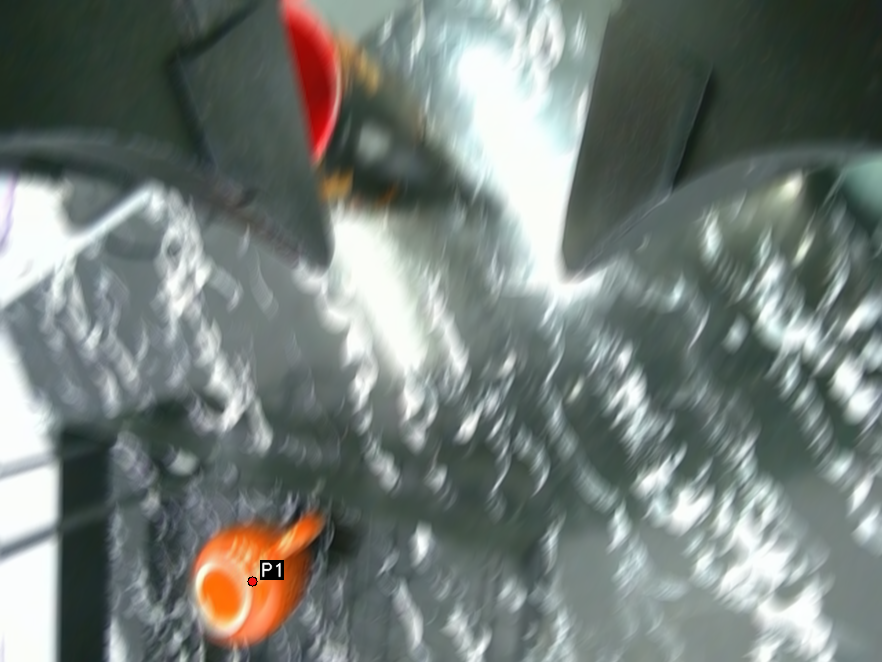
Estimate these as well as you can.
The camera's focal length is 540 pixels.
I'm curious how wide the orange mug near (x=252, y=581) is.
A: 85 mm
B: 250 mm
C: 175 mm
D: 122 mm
A
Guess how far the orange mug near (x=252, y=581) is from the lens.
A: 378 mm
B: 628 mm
A
